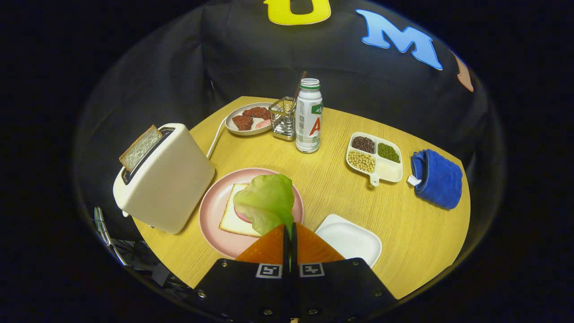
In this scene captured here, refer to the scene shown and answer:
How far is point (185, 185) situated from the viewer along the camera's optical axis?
0.798ft

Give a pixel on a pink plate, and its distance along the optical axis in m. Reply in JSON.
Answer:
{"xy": [215, 211], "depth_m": 0.269}

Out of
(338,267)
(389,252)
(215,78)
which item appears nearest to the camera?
(338,267)

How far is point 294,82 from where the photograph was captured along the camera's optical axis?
55.8cm

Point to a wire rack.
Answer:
[283, 119]

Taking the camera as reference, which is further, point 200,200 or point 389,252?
point 200,200

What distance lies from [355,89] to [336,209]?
53.6 centimetres

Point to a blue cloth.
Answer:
(437, 178)

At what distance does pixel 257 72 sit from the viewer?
1.850 ft

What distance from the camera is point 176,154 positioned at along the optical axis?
0.206 metres

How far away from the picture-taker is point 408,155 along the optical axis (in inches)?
13.61

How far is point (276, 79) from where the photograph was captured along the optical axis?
56.9cm

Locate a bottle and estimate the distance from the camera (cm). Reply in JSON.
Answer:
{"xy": [309, 115], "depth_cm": 28.5}

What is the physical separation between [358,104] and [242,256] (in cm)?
67.4

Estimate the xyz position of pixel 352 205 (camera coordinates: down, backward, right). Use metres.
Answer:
(0.091, -0.277, 0.127)

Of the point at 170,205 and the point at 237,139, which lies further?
the point at 237,139

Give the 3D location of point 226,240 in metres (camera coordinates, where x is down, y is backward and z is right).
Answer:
(0.159, -0.228, -0.124)

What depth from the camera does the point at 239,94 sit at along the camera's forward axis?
725 millimetres

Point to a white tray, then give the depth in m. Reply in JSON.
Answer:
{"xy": [352, 240], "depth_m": 0.220}

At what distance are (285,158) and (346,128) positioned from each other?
243 mm

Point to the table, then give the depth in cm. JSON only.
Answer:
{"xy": [332, 188], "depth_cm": 30.9}

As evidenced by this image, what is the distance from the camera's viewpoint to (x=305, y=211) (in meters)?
0.279

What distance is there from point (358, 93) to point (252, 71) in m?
0.515
